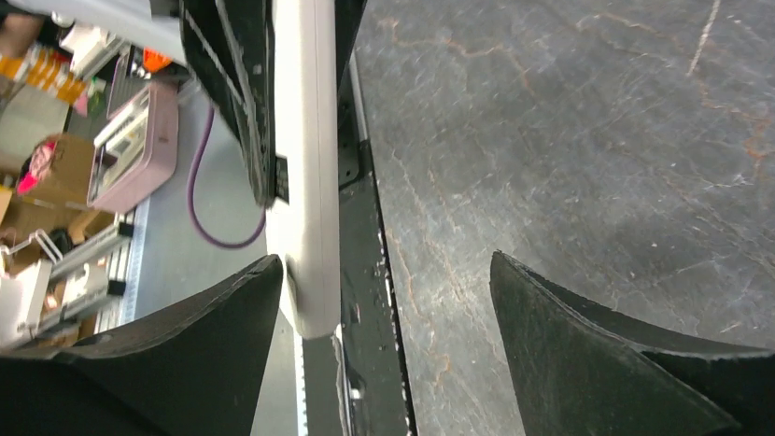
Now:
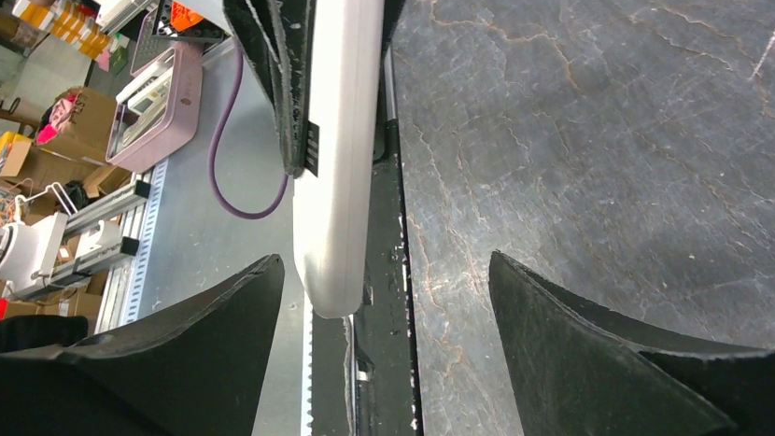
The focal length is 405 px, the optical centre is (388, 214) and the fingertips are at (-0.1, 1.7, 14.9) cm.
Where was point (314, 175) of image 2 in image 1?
[285, 202]
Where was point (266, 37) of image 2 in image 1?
[230, 82]
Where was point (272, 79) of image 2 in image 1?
[237, 121]
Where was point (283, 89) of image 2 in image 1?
[249, 128]
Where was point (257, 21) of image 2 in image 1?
[220, 68]
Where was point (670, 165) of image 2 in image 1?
[626, 160]
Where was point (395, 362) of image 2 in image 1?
[386, 377]
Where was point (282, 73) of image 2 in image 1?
[247, 114]
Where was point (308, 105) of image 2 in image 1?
[274, 140]
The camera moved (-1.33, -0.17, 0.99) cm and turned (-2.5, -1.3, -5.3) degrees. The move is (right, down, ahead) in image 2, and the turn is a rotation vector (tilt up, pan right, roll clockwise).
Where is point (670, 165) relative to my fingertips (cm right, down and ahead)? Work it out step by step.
Same point in image 1: (626, 160)
Lens distortion: small, but there's too little parallax to triangulate reliably
Depth by eye ≈ 30.0 cm
Right of the camera ≈ 21.2 cm
Down from the camera ≈ -3.7 cm
Offset = (right, down, depth) − fingertips = (21.2, -3.7, 30.0) − (-0.1, 1.7, 14.9) = (21.3, -5.4, 15.1) cm
Would closing now pinch that exact spot? no
